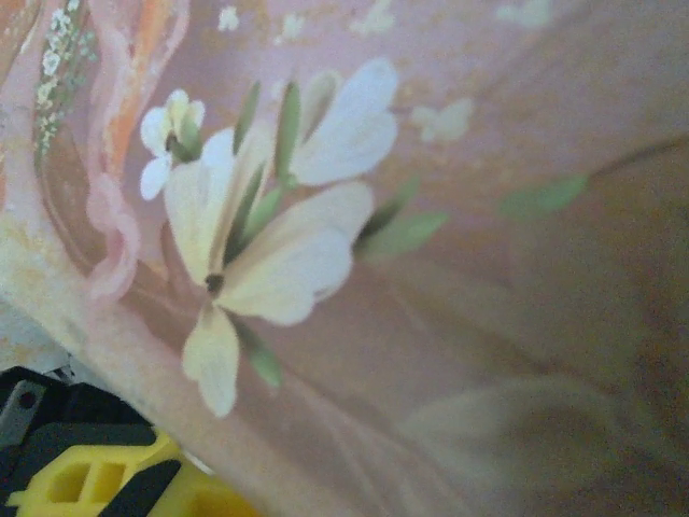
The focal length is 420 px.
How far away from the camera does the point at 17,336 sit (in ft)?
1.692
